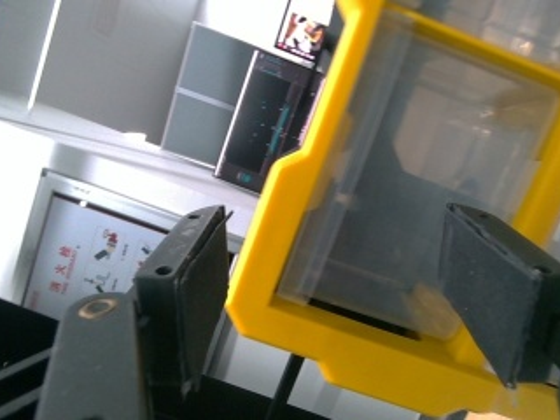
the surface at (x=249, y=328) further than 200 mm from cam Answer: no
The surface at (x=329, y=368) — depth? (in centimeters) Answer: around 15.2 cm
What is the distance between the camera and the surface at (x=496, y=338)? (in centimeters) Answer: around 7.7 cm
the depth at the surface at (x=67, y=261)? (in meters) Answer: around 1.378 m
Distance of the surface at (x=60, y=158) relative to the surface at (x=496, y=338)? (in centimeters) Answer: around 151.2 cm
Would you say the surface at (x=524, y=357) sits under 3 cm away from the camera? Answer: no
